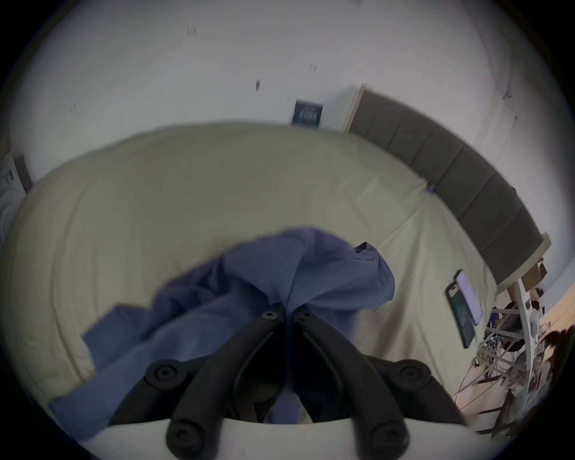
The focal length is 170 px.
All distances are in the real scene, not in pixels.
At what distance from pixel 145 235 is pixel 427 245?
566 millimetres

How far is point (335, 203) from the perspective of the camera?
0.334 metres

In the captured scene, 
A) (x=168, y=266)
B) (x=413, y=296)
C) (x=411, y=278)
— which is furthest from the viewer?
(x=411, y=278)

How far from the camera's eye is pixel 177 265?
0.187 metres

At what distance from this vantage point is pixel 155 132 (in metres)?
0.475

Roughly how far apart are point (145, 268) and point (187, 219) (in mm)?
99

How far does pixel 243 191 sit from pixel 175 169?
7.30 inches

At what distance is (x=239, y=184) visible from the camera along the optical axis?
1.037 ft

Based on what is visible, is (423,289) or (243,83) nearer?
(423,289)

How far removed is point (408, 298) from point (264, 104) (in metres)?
0.937

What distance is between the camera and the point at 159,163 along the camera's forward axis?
0.326 m

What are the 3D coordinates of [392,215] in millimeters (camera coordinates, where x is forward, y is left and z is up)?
(355, -248, 37)

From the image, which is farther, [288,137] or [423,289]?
[288,137]

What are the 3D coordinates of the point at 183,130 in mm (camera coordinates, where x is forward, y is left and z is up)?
(495, 395, 380)

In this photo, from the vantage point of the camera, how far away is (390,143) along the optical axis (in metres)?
0.658

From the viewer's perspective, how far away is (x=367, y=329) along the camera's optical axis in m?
0.183

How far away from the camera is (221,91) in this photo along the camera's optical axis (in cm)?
56.5

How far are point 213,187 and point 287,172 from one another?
0.550 ft

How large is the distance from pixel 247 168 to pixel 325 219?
0.205 metres

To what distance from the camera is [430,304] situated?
0.223 metres

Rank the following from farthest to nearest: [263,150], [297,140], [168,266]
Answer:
1. [297,140]
2. [263,150]
3. [168,266]

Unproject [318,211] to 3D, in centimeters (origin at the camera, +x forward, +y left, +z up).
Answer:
(30.7, -5.7, 3.4)

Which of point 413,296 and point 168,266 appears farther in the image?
point 413,296
